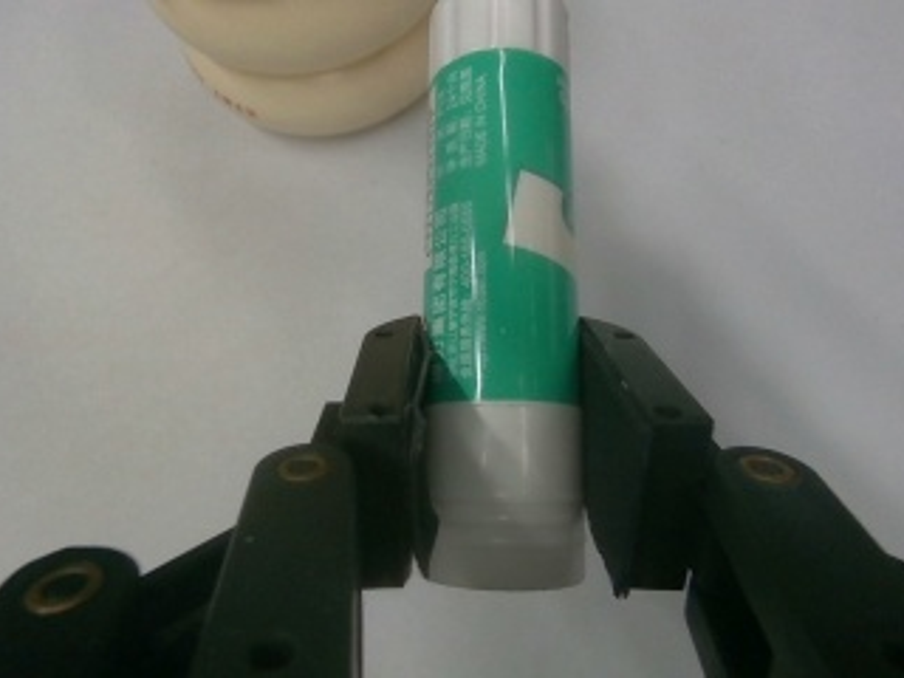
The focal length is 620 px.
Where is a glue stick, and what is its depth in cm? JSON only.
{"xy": [501, 317], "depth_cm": 9.3}
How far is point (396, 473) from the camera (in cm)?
7.5
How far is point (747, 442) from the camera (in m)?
0.18
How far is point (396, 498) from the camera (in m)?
0.08
